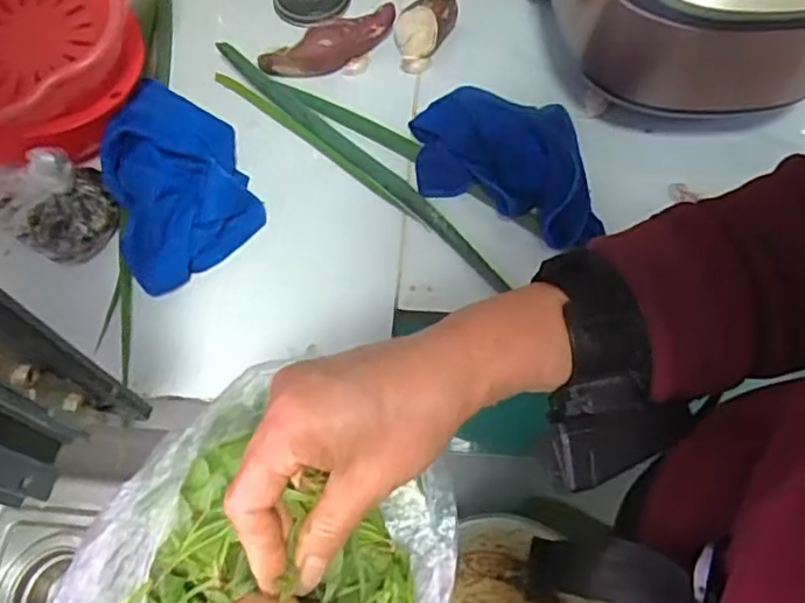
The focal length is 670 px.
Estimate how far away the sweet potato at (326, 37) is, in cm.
66.9
